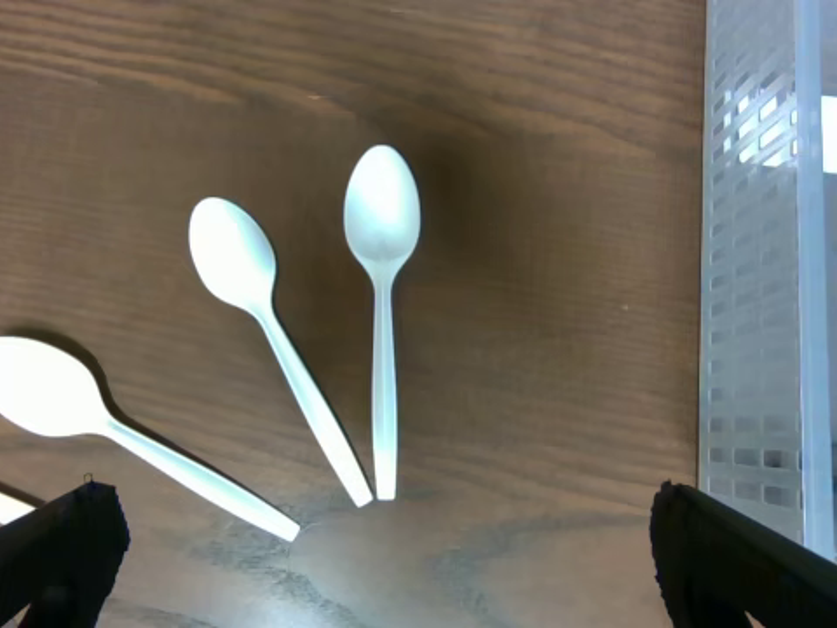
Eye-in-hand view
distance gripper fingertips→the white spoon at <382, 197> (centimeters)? around 20.5 centimeters
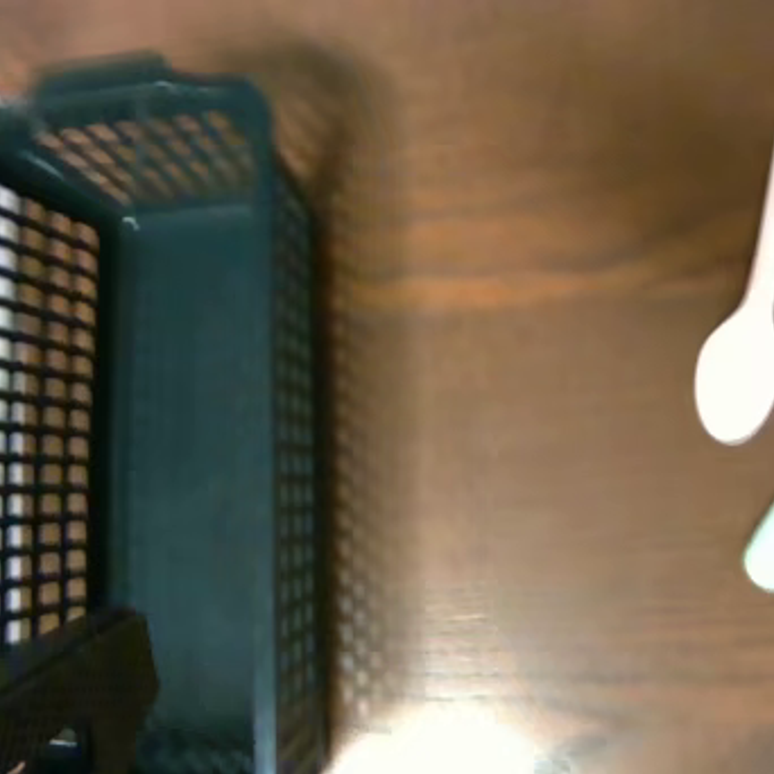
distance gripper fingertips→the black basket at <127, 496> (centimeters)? around 29.6 centimeters
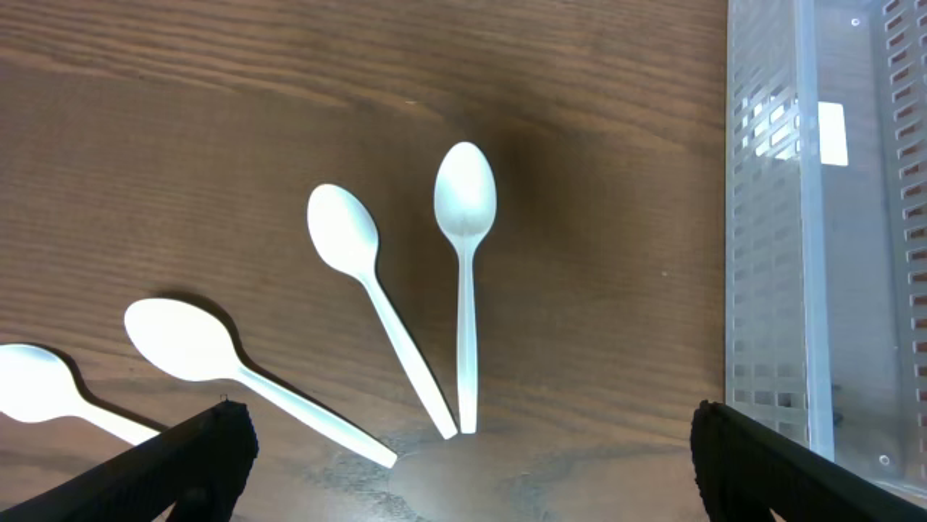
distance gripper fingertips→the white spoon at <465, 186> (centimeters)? around 20.5 centimeters
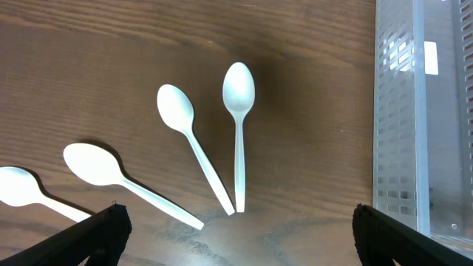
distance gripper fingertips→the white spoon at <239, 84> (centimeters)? around 20.5 centimeters
